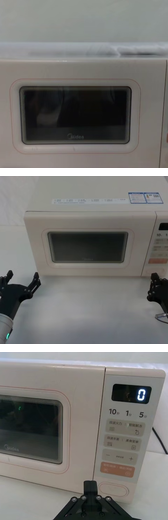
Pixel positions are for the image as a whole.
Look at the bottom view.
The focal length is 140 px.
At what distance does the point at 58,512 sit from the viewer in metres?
0.255

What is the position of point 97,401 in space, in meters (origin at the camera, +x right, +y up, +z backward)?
(0.020, 0.051, -0.207)

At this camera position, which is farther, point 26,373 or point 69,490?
point 69,490

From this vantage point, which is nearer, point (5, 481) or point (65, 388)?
point (65, 388)

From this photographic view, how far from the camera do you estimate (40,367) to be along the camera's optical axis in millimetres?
205

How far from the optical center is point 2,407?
9.78 inches

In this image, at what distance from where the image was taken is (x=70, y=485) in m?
0.279

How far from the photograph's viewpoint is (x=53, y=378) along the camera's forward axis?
208mm

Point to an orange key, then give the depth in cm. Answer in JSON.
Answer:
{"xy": [118, 469], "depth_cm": 23.9}

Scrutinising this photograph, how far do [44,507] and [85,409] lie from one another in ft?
0.661

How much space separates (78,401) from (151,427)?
11.6 cm

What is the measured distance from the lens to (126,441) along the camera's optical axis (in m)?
0.218

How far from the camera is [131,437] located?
0.214 metres

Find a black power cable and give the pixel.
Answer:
[160,440]

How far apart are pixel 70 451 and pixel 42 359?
48.0 cm

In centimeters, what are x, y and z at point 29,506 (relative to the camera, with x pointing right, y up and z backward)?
(-10.6, -13.6, -26.2)

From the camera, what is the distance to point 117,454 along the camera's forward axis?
22.9 cm

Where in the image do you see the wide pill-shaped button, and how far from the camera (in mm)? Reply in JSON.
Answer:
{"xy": [113, 489], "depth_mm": 256}

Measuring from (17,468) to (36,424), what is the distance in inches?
4.74

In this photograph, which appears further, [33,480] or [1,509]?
[33,480]

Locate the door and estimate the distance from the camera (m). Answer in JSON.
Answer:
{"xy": [24, 422], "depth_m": 0.252}
